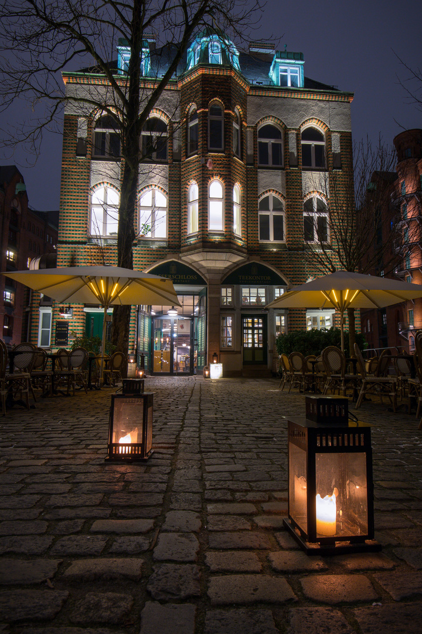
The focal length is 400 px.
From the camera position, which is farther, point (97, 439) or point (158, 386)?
point (158, 386)

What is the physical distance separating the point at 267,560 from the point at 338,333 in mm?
11911

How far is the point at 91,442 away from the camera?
159 inches

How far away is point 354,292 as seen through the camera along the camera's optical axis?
27.8 feet

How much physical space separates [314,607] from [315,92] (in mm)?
19577

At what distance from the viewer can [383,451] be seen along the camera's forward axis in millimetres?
3803

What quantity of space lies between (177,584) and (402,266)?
3331 centimetres

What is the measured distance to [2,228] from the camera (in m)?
38.0

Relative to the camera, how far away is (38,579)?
1.55 m

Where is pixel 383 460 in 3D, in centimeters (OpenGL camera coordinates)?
(148, -123, -348)

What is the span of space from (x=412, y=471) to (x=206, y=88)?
53.7 feet

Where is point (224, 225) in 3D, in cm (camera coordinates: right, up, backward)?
(53, 352, -1561)

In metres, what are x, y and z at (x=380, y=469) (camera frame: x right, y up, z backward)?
(1.34, -1.20, -3.18)

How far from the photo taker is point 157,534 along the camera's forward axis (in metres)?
1.97

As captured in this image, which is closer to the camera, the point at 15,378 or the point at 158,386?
the point at 15,378

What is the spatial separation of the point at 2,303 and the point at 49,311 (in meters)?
23.1

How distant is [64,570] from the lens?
161 cm

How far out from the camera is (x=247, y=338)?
17.1 m

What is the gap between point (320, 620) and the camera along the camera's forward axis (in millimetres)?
1338

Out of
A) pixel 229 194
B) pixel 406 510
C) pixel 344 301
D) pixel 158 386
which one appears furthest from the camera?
pixel 229 194

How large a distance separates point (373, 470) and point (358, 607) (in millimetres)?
1942

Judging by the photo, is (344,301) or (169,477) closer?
(169,477)

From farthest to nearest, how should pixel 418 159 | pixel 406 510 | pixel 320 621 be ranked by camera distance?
pixel 418 159 → pixel 406 510 → pixel 320 621
